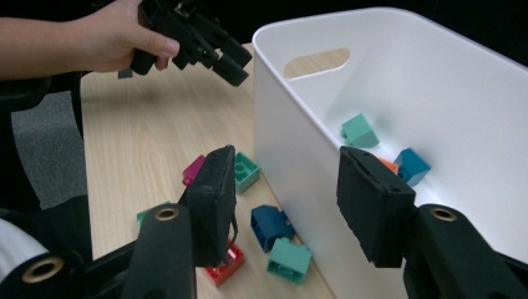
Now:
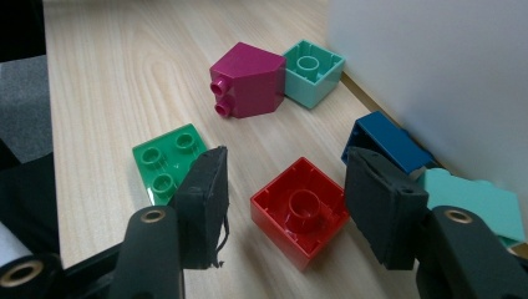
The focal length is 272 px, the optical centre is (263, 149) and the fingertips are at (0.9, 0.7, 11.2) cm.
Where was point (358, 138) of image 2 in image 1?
[252, 221]
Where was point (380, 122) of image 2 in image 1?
[264, 212]
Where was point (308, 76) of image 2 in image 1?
[237, 177]
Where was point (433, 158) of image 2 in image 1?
[293, 230]
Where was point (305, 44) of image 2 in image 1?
[240, 155]
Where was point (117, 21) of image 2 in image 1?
[130, 118]
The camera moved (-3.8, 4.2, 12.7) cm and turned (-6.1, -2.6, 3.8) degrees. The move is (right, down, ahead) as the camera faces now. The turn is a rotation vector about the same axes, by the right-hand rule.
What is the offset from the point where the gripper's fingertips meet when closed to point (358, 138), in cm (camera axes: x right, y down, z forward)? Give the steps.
In image 1: (252, 221)
Lens distortion: small
Corrected for the turn = (252, 221) rotated by (6.1, 2.6, -3.8) degrees = (268, 191)
Shift in x = 268 - 358 = -90 px
Pixels from centre = 268 - 263 = 5 px
Depth = (focal length · move right - pixels from centre · move ahead) / shift = (272 · (-3.8) - 5 · 12.7) / (-90) = (-1033.6 - 63.5) / (-90) = -1097.1 / (-90) = 12.2 cm
Right of the camera = (x - centre x) · depth / focal length = (358 - 263) · 12.2 / 272 = 4.3 cm
Down from the camera = (y - centre y) · depth / focal length = (138 - 149) · 12.2 / 272 = -0.5 cm
Offset = (right, down, depth) - fingertips = (4.3, -0.5, 12.2) - (0.9, 0.7, 11.2) = (3.4, -1.2, 1.0) cm
Between the fingers? maybe
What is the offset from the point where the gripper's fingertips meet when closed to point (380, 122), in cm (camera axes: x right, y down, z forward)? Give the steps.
In image 1: (264, 212)
Lens distortion: small
Corrected for the turn = (264, 212) rotated by (6.1, 2.6, -3.8) degrees = (279, 182)
Shift in x = 279 - 380 = -101 px
Pixels from centre = 279 - 263 = 16 px
Depth = (focal length · move right - pixels from centre · move ahead) / shift = (272 · (-3.8) - 16 · 12.7) / (-101) = (-1033.6 - 203.2) / (-101) = -1236.8 / (-101) = 12.2 cm
Right of the camera = (x - centre x) · depth / focal length = (380 - 263) · 12.2 / 272 = 5.2 cm
Down from the camera = (y - centre y) · depth / focal length = (122 - 149) · 12.2 / 272 = -1.2 cm
Offset = (right, down, depth) - fingertips = (5.2, -1.2, 12.2) - (0.9, 0.7, 11.2) = (4.3, -1.9, 1.0) cm
Between the fingers? maybe
